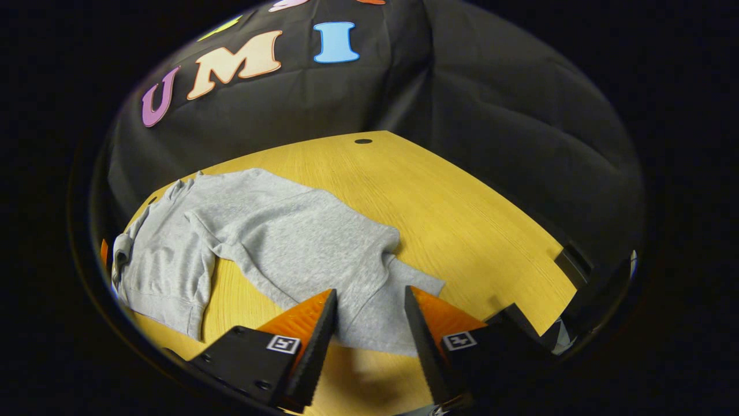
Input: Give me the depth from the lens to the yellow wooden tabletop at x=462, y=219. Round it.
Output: Approx. 24 cm.
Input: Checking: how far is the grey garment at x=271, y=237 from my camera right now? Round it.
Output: Approx. 21 cm.
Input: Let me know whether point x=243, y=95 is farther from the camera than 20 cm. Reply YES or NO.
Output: YES.
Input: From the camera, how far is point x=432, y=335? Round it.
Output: Approx. 7 cm.
